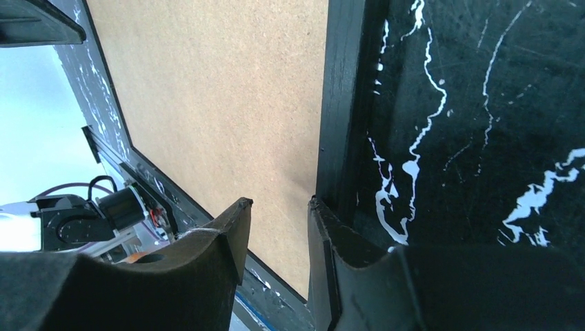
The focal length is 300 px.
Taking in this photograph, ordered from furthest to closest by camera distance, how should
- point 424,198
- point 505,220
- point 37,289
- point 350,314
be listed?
1. point 424,198
2. point 505,220
3. point 350,314
4. point 37,289

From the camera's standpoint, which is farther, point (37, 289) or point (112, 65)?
point (112, 65)

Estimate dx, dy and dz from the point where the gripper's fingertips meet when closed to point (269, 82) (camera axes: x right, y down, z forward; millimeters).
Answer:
(-4, -61, 1)

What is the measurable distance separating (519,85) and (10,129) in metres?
0.79

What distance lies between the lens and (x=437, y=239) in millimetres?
127

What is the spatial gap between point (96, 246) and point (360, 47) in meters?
0.75

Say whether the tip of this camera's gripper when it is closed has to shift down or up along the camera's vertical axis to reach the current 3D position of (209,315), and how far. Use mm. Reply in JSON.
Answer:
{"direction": "down", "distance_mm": 21}

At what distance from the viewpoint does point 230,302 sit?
105 mm

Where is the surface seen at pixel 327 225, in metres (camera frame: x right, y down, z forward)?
(0.012, 0.019, 0.101)

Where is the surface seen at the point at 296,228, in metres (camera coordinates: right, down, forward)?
(0.002, 0.037, 0.187)

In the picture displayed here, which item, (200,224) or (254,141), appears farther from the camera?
(200,224)

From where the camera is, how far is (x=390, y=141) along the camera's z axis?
0.12 meters

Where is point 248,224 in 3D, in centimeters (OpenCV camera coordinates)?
(-2.2, 2.7, 14.5)

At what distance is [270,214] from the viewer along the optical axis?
0.20m

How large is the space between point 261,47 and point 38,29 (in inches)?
11.46

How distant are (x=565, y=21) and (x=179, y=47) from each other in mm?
198

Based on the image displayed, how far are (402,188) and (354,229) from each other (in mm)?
43

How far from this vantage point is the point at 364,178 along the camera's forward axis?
14.3 cm

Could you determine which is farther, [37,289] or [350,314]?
[350,314]

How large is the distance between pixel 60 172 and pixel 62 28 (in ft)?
1.61

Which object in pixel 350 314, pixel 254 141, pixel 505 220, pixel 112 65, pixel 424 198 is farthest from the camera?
pixel 112 65

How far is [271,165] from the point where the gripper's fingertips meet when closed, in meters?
0.04

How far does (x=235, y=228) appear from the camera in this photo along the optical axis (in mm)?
110

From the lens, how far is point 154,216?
48.9cm

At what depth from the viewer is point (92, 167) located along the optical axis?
71.1cm

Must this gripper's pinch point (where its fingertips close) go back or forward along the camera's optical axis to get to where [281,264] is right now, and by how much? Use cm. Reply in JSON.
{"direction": "forward", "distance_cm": 7.4}

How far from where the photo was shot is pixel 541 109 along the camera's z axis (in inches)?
3.34
